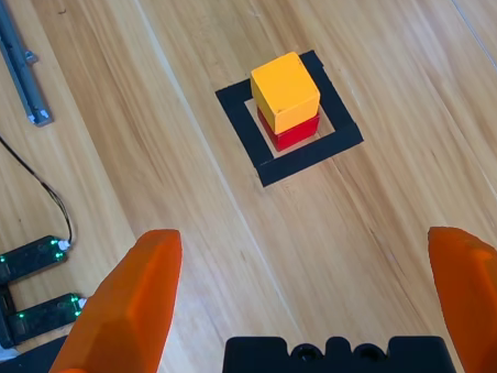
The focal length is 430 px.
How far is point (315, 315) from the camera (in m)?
0.366
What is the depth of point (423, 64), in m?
0.414
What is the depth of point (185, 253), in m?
0.370
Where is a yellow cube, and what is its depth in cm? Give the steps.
Location: (285, 91)
Opposite edges: (269, 62), (300, 123)
Apparent size = √((300 − 269)² + (123 − 62)²) = 68 px
Real size ≈ 5.1 cm
Depth = focal length × real size ÷ apparent size = 430 × 5.1 ÷ 68 = 32.2 cm
